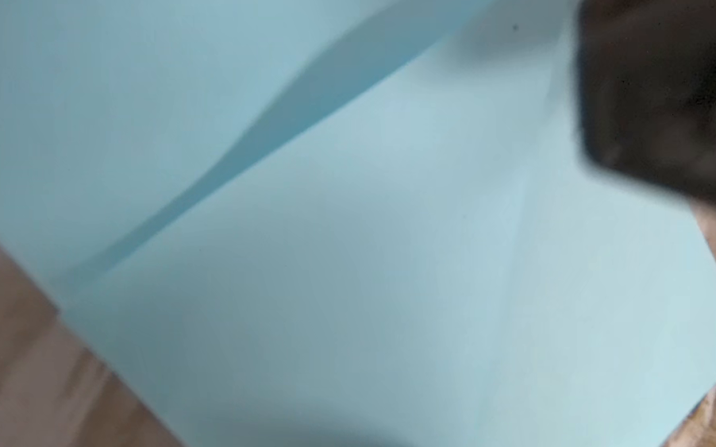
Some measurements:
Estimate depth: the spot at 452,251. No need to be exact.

approx. 4 in

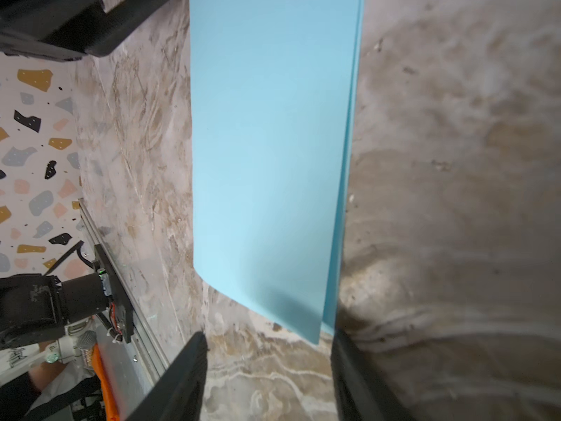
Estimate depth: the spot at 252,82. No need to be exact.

approx. 4 in

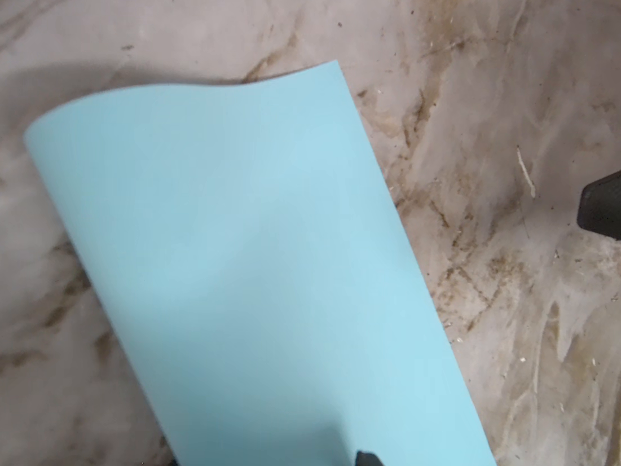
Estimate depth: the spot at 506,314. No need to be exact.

approx. 6 in

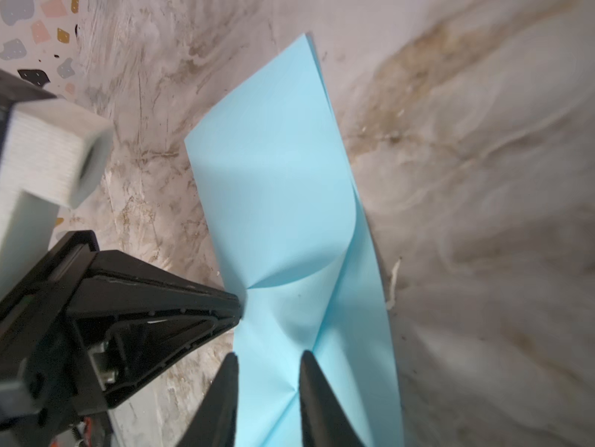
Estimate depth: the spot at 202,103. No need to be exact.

approx. 7 in

